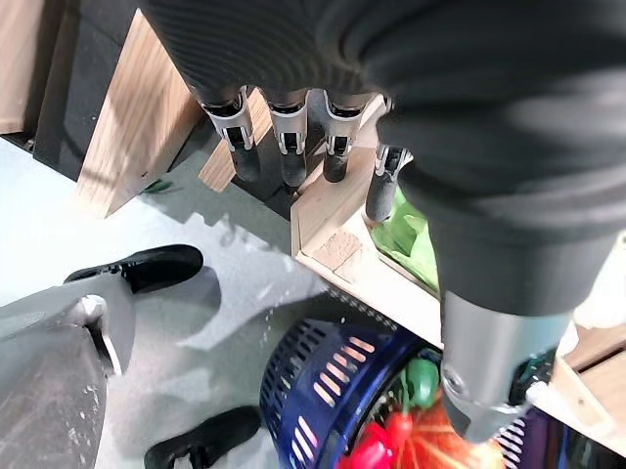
Looking at this photo, what's the depth of pixel (156, 443)?
A) 46.3 inches
B) 23.1 inches
C) 92.9 inches
D) 186.1 inches
Answer: B) 23.1 inches
please estimate depth for pixel (331, 373)
A) 15.3 inches
B) 9.4 inches
Answer: A) 15.3 inches
i need the depth for pixel (166, 301)
A) 11.1 inches
B) 23.1 inches
Answer: B) 23.1 inches
At what distance from the camera does pixel (216, 421) appear?
A) 23.4 inches
B) 66.5 inches
C) 47.0 inches
D) 33.2 inches
Answer: A) 23.4 inches
Out of pixel (346, 333) and pixel (504, 418), which one is the farther away?
A) pixel (504, 418)
B) pixel (346, 333)
Answer: B) pixel (346, 333)
